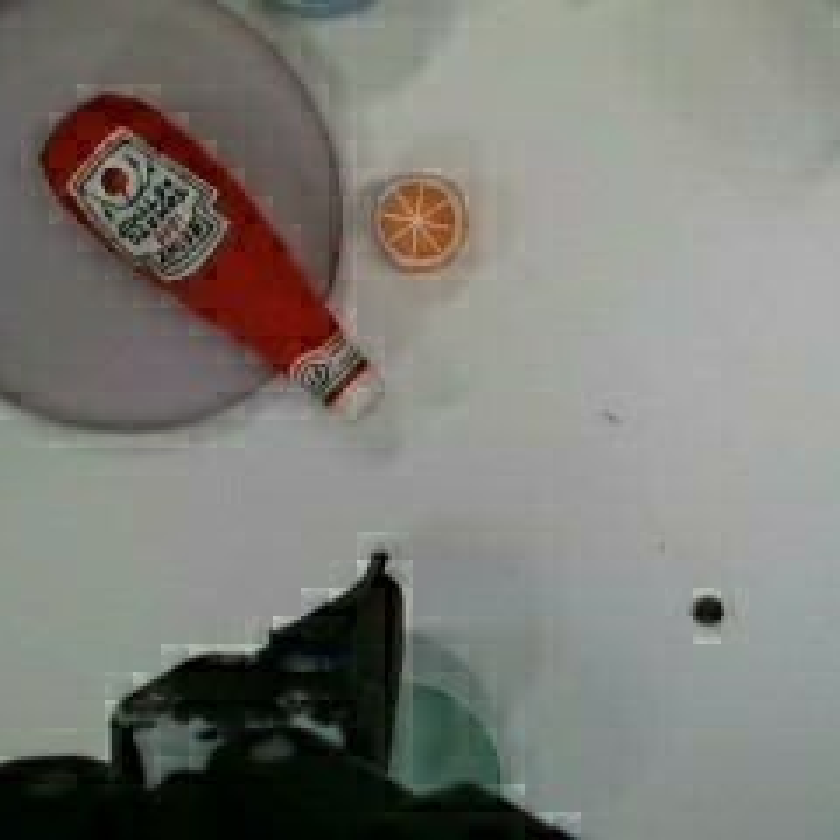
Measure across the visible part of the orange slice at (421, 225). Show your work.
Actual size ≈ 4.9 cm
Endpoints: (421, 176), (421, 271)
Size in pixels = 271 - 176 = 95 px
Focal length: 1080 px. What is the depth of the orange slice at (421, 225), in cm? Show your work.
Depth = focal length × actual size / size in pixels = 1080 × 4.9 / 95 = 55.7 cm
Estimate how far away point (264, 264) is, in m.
0.516
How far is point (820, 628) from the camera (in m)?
0.579
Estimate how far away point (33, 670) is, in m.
0.584
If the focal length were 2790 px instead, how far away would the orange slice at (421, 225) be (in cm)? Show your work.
Depth = focal length × actual size / size in pixels = 2790 × 4.9 / 95 = 143.9 cm
